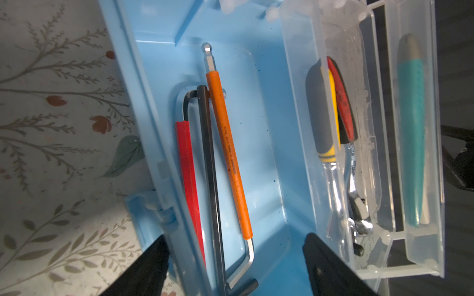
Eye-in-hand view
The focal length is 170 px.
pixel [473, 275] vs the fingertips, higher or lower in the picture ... lower
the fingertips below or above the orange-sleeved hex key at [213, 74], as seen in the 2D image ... below
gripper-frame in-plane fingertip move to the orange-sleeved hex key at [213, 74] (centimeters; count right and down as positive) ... [-1.8, -7.7]
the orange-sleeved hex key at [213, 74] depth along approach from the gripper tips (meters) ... 0.089
